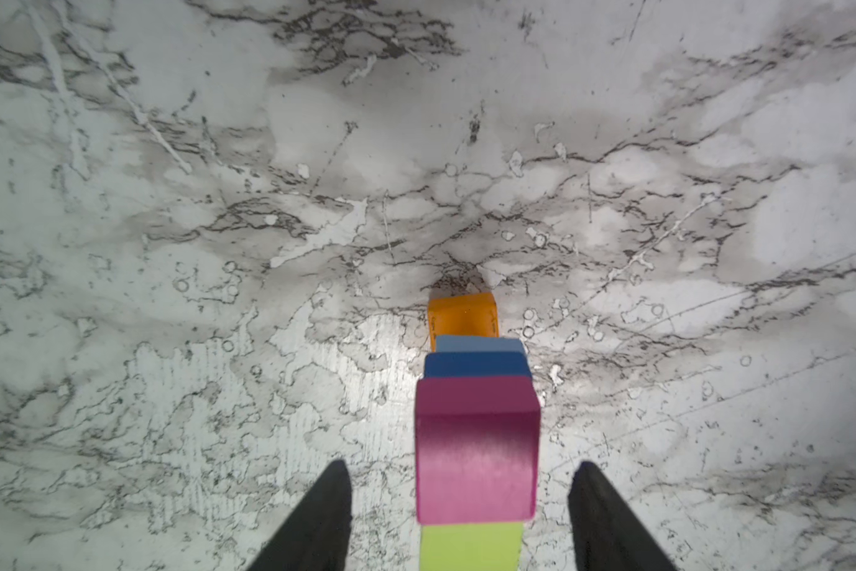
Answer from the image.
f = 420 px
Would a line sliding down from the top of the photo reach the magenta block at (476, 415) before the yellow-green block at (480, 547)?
yes
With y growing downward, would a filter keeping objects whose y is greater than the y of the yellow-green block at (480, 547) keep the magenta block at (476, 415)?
no
